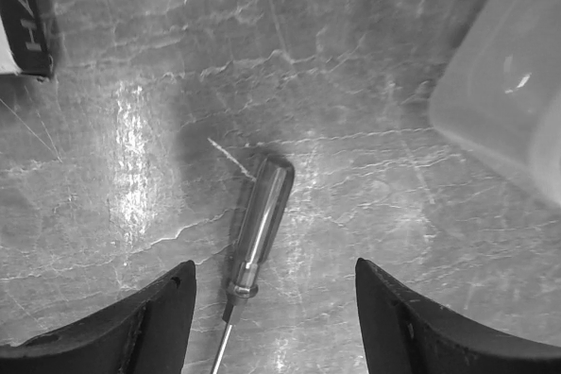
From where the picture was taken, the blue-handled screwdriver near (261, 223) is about 20 cm away.
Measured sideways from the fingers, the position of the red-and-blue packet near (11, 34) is 10 cm to the left.
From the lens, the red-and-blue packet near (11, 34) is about 14 cm away.
